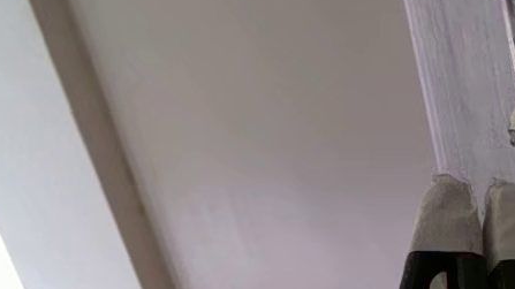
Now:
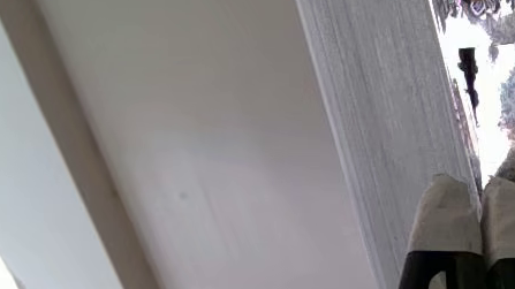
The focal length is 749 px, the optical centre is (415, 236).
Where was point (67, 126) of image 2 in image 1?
[103, 150]
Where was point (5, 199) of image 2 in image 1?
[32, 222]
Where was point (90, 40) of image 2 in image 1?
[134, 72]
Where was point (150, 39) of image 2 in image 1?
[193, 69]
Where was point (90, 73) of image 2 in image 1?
[130, 101]
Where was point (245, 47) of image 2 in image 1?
[284, 75]
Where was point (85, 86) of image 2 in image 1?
[124, 114]
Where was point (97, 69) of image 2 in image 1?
[138, 98]
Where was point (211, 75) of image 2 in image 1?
[249, 100]
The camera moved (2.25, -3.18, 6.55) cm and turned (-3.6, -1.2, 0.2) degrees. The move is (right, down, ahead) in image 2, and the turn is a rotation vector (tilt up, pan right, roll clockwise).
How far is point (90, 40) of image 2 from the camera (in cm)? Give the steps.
Match in image 1: (134, 72)
Lens distortion: small
Corrected for the turn = (134, 72) rotated by (3.6, 1.2, -0.2) degrees = (147, 24)
Shift in x = 147 - 90 = 57 px
Pixels from centre = 147 - 415 = -268 px
Depth = (focal length · move right - pixels from centre · move ahead) / shift = (749 · 2.25 - (-268) · 6.55) / 57 = (1685.25 - (-1755.4)) / 57 = 3440.65 / 57 = 60.4 cm
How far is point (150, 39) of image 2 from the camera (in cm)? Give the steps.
Match in image 1: (193, 69)
Lens distortion: small
Corrected for the turn = (193, 69) rotated by (3.6, 1.2, -0.2) degrees = (206, 21)
Shift in x = 206 - 150 = 56 px
Pixels from centre = 206 - 415 = -209 px
Depth = (focal length · move right - pixels from centre · move ahead) / shift = (749 · 2.25 - (-209) · 6.55) / 56 = (1685.25 - (-1368.95)) / 56 = 3054.2 / 56 = 54.5 cm
